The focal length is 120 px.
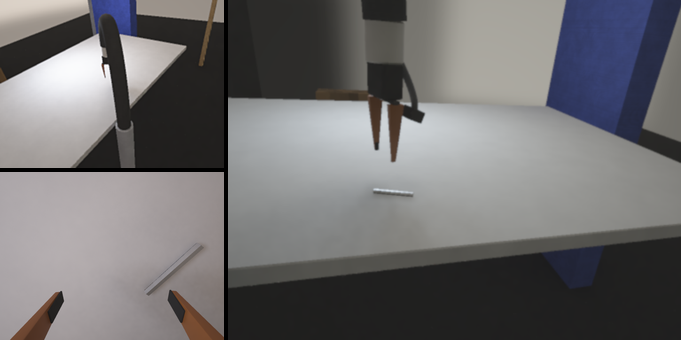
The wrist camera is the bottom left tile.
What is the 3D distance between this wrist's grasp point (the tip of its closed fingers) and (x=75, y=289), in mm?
80

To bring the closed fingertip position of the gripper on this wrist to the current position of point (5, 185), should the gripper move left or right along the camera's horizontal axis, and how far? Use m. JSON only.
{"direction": "left", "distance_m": 0.092}

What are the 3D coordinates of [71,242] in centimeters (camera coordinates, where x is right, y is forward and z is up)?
(-4.0, 12.3, 1.4)

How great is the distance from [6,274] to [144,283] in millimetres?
157

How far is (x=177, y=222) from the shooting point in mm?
115

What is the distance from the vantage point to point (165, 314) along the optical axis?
0.524ft

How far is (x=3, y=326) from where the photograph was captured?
17.1 cm

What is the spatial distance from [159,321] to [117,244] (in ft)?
0.40

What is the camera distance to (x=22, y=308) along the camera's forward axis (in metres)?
0.16

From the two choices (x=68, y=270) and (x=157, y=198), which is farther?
(x=68, y=270)

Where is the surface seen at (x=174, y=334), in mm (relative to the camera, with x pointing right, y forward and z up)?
(88, 175, -112)

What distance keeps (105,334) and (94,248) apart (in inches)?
5.07

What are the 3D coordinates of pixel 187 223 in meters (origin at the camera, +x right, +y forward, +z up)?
(0.070, 0.115, 0.031)

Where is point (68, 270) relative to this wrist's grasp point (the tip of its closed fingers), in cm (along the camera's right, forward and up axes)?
(-5.0, 5.5, 0.9)

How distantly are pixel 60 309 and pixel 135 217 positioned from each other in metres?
0.14

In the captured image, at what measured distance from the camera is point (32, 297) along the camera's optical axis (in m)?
0.15

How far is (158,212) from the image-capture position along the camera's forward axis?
0.11 metres

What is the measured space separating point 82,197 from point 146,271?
0.318ft

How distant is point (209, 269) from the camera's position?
0.13m

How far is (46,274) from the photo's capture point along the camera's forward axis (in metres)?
0.14

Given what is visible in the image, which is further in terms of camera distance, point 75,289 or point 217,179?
point 75,289

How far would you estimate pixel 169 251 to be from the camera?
12.6 centimetres

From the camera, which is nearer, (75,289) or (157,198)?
(157,198)

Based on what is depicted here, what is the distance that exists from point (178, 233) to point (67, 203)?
107 mm
